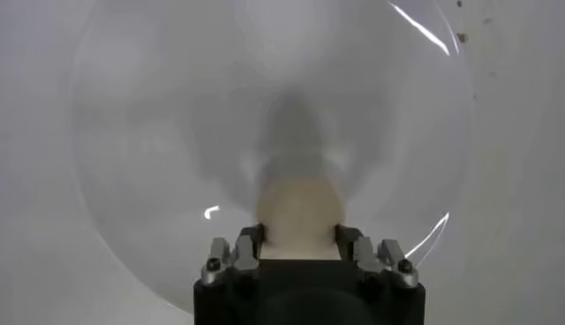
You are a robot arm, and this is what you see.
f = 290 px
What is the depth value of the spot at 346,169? about 25.0 centimetres
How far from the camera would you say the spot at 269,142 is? about 24.1 centimetres
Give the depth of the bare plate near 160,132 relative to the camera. about 22.8 centimetres
